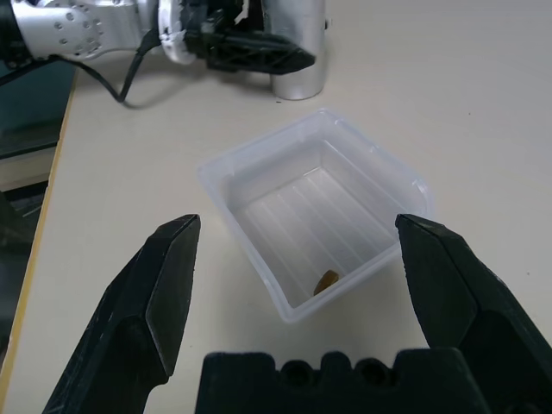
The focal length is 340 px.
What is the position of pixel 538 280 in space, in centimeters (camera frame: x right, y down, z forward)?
(15.0, 4.2, 18.7)

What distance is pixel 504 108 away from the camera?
0.951 feet

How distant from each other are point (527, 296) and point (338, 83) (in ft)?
0.80

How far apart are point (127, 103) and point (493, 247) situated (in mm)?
341

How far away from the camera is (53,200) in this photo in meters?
0.26

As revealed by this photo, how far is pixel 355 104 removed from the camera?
0.31 meters

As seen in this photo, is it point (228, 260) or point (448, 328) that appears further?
point (228, 260)

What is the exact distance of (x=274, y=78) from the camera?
0.32 m

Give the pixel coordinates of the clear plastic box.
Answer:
[263,141]

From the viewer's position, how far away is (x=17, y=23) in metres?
0.28

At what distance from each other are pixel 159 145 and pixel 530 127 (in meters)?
0.31

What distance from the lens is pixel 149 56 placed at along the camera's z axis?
0.41 m

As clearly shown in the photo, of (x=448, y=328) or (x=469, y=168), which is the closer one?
(x=448, y=328)

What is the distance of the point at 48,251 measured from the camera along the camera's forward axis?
225mm

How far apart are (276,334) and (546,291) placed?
0.488 feet

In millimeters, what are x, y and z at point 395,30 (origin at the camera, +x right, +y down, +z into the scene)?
(152, -211, 407)

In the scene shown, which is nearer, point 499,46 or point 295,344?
point 295,344

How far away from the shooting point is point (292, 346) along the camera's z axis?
0.17 meters
